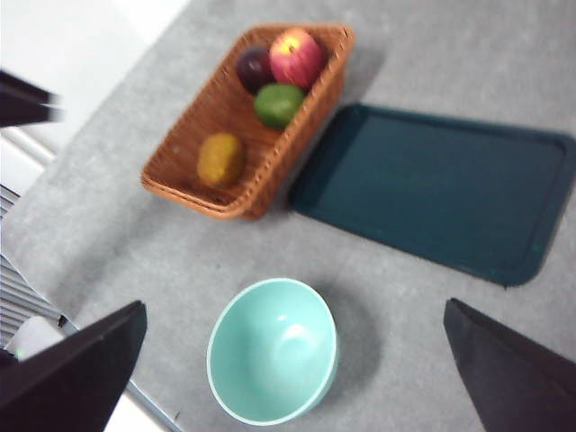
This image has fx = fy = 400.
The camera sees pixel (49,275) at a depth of 0.593 m.
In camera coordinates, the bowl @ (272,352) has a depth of 0.393 m.
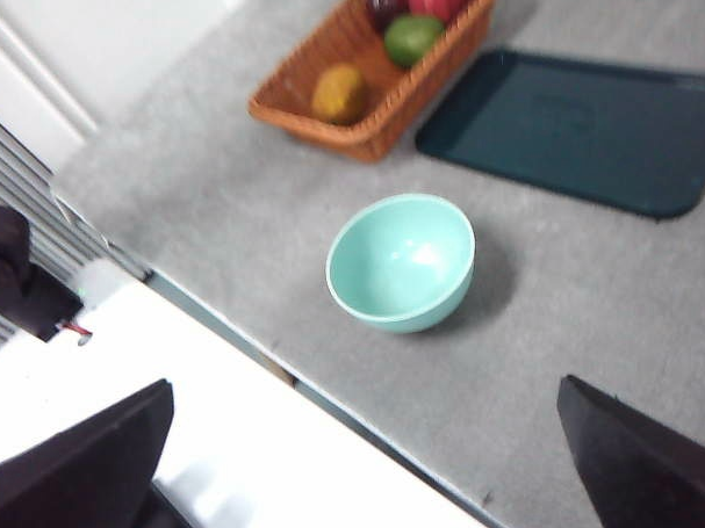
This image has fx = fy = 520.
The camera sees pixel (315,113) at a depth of 0.587 m.
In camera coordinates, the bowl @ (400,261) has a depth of 0.458 m.
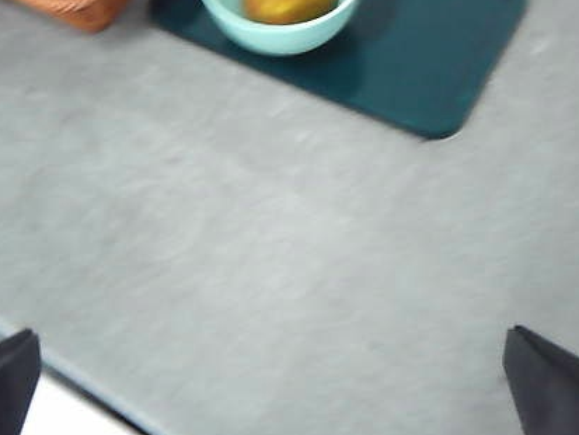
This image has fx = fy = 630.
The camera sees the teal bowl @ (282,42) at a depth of 0.442 m.
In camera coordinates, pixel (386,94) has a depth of 0.454 m.
